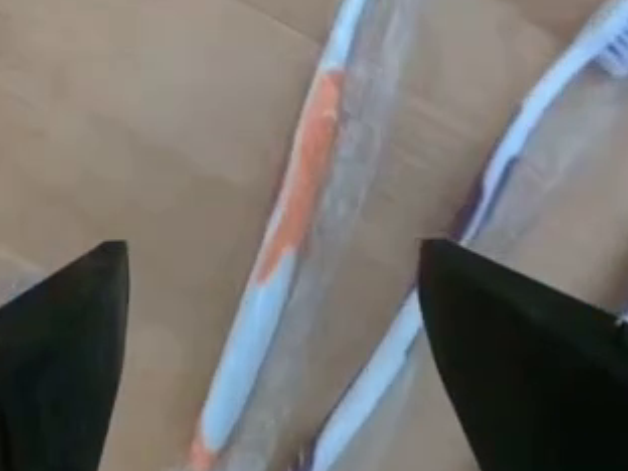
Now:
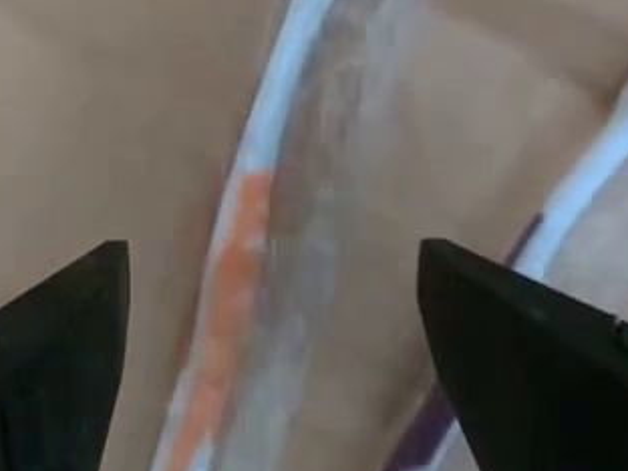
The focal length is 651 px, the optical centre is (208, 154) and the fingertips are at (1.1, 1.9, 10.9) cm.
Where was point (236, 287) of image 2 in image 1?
[316, 143]
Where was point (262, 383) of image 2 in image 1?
[331, 215]
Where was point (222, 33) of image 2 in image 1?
out of view
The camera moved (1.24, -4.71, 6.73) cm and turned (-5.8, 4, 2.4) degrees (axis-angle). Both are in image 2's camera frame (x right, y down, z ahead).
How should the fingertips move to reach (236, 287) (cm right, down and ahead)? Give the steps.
In image 1: (316, 143)
Lens distortion: small
Without the rotation = (316, 143) rotated by (5.8, -4, -2.4) degrees = (268, 74)
Shift in y = 74 - 287 = -213 px
Pixels from centre = 74 - 154 = -80 px
Depth = (focal length * move down - pixels from centre * move ahead) / shift = (651 * (-4.71) - (-80) * 6.73) / (-213) = (-3066.21 - (-538.4)) / (-213) = -2527.81 / (-213) = 11.9 cm
Right of the camera = (x - centre x) * depth / focal length = (236 - 208) * 11.9 / 651 = 0.5 cm
Down from the camera = (y - centre y) * depth / focal length = (287 - 154) * 11.9 / 651 = 2.4 cm
Offset = (right, down, depth) - fingertips = (0.5, 2.4, 11.9) - (1.1, 1.9, 10.9) = (-0.6, 0.5, 1.0) cm
If I closed now, would that point be between the fingertips? maybe
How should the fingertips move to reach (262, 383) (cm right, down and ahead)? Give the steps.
In image 1: (331, 215)
Lens distortion: small
Without the rotation = (331, 215) rotated by (5.8, -4, -2.4) degrees = (285, 144)
Shift in y = 144 - 383 = -239 px
Pixels from centre = 144 - 154 = -10 px
Depth = (focal length * move down - pixels from centre * move ahead) / shift = (651 * (-4.71) - (-10) * 6.73) / (-239) = (-3066.21 - (-67.3)) / (-239) = -2998.91 / (-239) = 12.5 cm
Right of the camera = (x - centre x) * depth / focal length = (262 - 208) * 12.5 / 651 = 1.0 cm
Down from the camera = (y - centre y) * depth / focal length = (383 - 154) * 12.5 / 651 = 4.4 cm
Offset = (right, down, depth) - fingertips = (1.0, 4.4, 12.5) - (1.1, 1.9, 10.9) = (-0.1, 2.5, 1.6) cm
If I closed now, would that point be between the fingertips? no
